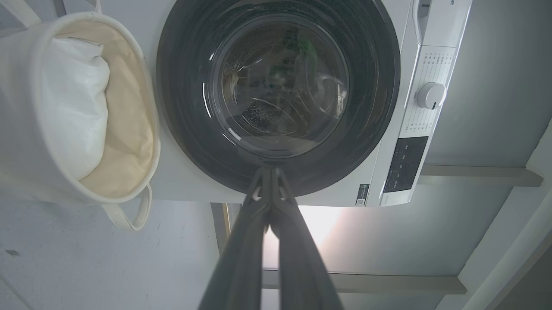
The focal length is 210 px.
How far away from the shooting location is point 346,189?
0.512 m

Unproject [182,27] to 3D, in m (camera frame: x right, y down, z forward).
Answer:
(-0.169, -0.224, 0.388)

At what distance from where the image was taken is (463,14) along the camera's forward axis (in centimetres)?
34.2

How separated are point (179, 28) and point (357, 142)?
41.2 cm

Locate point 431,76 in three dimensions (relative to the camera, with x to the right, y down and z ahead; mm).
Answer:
(298, -136, 393)

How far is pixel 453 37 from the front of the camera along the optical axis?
35.9cm

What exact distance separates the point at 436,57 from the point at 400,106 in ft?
0.340

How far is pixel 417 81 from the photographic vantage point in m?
0.399

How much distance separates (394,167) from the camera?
0.484 meters

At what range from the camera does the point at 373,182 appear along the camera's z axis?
505mm

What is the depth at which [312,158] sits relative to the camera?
48.2cm

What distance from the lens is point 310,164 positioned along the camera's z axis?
1.581ft

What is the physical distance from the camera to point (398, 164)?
0.481 meters

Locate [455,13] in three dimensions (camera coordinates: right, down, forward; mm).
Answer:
(309, -231, 343)
